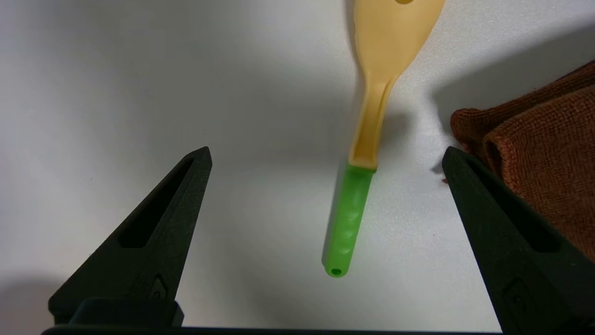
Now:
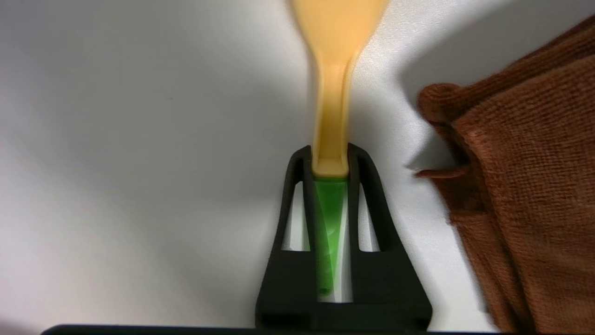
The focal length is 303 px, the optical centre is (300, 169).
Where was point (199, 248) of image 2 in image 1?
[263, 235]
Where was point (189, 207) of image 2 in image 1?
[262, 198]
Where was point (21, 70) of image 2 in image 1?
[158, 81]
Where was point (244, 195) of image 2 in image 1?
[309, 190]
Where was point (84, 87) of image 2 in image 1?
[201, 96]
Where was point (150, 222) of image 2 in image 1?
[226, 209]
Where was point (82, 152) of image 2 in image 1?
[186, 147]
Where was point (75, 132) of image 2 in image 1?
[185, 130]
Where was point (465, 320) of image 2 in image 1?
[488, 322]
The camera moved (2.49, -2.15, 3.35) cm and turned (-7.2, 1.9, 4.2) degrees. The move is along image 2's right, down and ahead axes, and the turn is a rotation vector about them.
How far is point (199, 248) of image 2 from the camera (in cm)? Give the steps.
Same point in image 1: (263, 235)
Lens distortion: small
Without the rotation = (263, 235) rotated by (7.2, -1.9, -4.2) degrees = (257, 199)
Disparity in x = 257 - 199 = 58 px
Pixels from centre = 257 - 300 = -43 px
Depth = (focal length * move right - pixels from centre * move ahead) / disparity = (303 * 2.49 - (-43) * 3.35) / 58 = (754.47 - (-144.05)) / 58 = 898.52 / 58 = 15.5 cm
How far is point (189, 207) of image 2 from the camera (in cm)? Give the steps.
Same point in image 1: (262, 198)
Lens distortion: small
Without the rotation = (262, 198) rotated by (7.2, -1.9, -4.2) degrees = (253, 163)
Disparity in x = 253 - 189 = 64 px
Pixels from centre = 253 - 300 = -47 px
Depth = (focal length * move right - pixels from centre * move ahead) / disparity = (303 * 2.49 - (-47) * 3.35) / 64 = (754.47 - (-157.45)) / 64 = 911.92 / 64 = 14.2 cm
